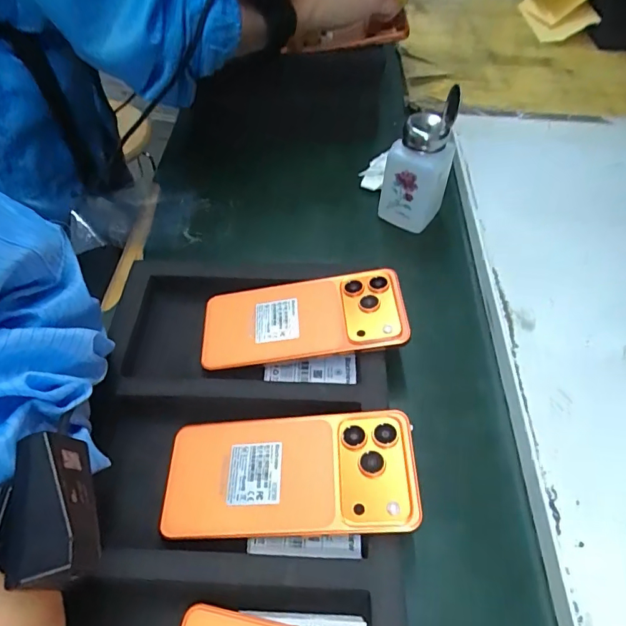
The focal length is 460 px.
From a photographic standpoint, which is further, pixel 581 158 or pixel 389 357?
pixel 581 158

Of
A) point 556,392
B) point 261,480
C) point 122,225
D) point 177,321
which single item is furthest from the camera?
point 122,225

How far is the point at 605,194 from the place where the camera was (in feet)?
1.609

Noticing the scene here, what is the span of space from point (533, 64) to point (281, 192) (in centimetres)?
42.9

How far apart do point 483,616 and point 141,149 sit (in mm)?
1061

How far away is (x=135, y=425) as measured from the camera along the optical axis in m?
0.328

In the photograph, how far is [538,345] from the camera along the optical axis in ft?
1.231

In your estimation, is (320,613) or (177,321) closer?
(320,613)

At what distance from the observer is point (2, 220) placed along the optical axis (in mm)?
242

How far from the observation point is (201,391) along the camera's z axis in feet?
1.094

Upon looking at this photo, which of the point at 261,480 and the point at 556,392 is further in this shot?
the point at 556,392

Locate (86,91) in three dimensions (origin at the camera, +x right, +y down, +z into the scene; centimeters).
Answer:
(-32.8, -32.0, 66.9)

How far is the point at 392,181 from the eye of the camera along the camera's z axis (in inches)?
17.92

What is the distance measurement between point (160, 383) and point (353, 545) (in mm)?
173

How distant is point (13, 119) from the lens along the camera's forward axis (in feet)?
1.809

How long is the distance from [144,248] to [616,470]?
438 millimetres

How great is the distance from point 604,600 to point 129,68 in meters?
0.521

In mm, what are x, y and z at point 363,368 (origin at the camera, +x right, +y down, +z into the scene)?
(37, 41, 345)

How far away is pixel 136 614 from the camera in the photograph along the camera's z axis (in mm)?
262

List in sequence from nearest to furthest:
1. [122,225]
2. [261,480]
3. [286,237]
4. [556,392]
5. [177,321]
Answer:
[261,480], [556,392], [177,321], [122,225], [286,237]

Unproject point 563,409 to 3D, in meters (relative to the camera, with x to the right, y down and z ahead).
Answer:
(0.184, 0.071, 0.343)

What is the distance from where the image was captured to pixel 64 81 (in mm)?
586

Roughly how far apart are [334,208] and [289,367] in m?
0.237
